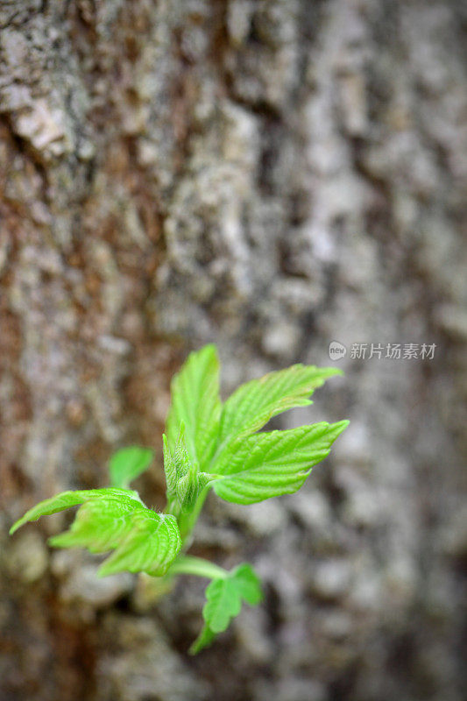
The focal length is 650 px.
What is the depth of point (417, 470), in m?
0.282
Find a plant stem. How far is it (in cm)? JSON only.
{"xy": [197, 568], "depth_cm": 19.6}
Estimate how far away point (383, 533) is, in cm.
27.1
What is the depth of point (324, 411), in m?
0.257
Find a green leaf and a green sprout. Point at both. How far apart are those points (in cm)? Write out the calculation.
Green leaf: at (114, 529), depth ≈ 14.7 cm
Green sprout: at (199, 471), depth ≈ 17.8 cm
Gap in the image plane ≈ 1.9 cm
Depth gap = 17.8 - 14.7 = 3.1 cm
Straight-line distance = √(gap in the image plane² + depth gap²) = √(1.9² + 3.1²) = 3.6 cm
